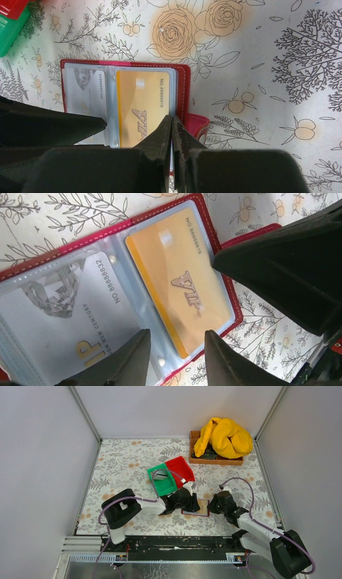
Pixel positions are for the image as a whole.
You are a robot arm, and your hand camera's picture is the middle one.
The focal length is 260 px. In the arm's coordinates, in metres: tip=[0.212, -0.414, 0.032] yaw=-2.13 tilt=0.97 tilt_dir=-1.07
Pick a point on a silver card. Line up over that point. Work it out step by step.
Silver card: at (57, 316)
Spot straight below the gripper: (164, 329)
Error right in the picture ≈ -0.061 m
Error up in the picture ≈ 0.013 m
Picture right, in the arm's axes = (cos(yaw), sin(yaw)) = (cos(-2.13), sin(-2.13)) = (-0.531, -0.848)
Picture up, in the arm's axes = (-sin(yaw), cos(yaw)) = (0.848, -0.531)
Move = error right × picture right + error up × picture up = -0.061 × (-0.531, -0.848) + 0.013 × (0.848, -0.531) = (0.043, 0.045) m
Target = tip + move = (0.212, -0.414) + (0.043, 0.045) = (0.255, -0.369) m
Length of the move = √(0.043² + 0.045²) = 0.062 m
Lined up already (within 0.02 m)? 0.062 ≥ 0.02, so no
